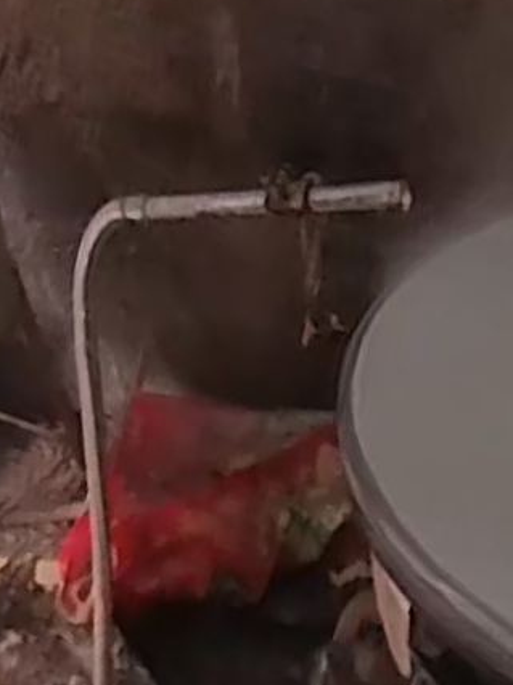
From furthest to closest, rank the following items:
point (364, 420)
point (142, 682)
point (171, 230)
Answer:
1. point (171, 230)
2. point (142, 682)
3. point (364, 420)

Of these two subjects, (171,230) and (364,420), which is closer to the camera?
(364,420)

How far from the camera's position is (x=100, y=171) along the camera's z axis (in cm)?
172.7

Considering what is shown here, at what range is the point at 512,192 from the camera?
151.6 centimetres

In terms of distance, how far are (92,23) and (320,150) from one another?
0.38 meters

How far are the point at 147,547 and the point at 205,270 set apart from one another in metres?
0.57

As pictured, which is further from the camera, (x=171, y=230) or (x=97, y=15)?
(x=171, y=230)

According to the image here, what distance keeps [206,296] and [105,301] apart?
209 mm

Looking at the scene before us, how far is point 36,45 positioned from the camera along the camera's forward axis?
5.315 feet

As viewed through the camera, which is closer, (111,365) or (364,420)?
(364,420)

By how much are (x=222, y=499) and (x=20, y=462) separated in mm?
411

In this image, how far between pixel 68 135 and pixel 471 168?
2.034ft

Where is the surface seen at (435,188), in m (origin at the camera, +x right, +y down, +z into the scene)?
(0.256, -0.218, 1.563)

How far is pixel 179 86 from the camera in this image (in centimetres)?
162.0

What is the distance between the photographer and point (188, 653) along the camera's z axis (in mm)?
1509

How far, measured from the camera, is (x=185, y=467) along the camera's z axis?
2027 millimetres

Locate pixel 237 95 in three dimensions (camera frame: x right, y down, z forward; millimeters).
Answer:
(-28, -357, 1605)

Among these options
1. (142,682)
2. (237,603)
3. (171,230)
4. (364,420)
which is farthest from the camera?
(171,230)

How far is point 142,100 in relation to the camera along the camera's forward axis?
1647 mm

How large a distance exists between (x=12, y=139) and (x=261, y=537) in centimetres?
72.4

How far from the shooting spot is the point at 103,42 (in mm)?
1600

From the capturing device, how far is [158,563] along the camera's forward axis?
4.895ft

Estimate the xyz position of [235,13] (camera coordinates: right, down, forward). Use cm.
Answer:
(-2.8, -45.3, 153.6)
